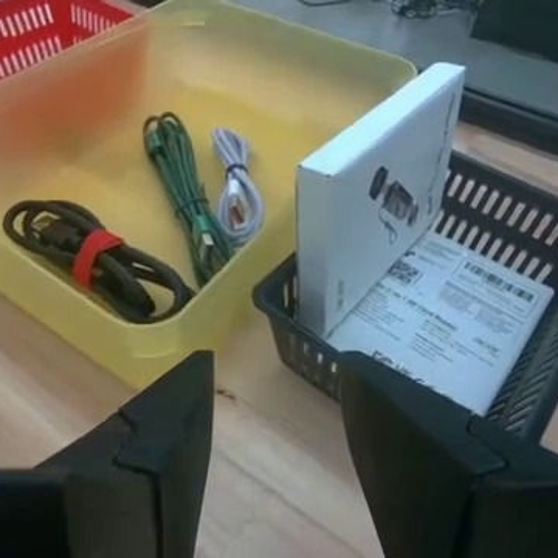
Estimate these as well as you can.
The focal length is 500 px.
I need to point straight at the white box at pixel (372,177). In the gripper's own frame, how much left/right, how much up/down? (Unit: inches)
1.8 inches to the right and 1.0 inches up
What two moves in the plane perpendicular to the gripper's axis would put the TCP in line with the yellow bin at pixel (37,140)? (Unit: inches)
5.3 inches to the left and 1.1 inches up
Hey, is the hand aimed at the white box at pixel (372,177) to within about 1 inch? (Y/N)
N
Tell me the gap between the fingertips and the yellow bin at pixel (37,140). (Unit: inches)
approximately 10.7 inches
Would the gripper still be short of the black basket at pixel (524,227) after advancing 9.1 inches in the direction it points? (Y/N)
N
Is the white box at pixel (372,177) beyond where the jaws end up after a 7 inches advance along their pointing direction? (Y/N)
N
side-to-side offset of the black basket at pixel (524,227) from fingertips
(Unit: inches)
5.7 inches to the right
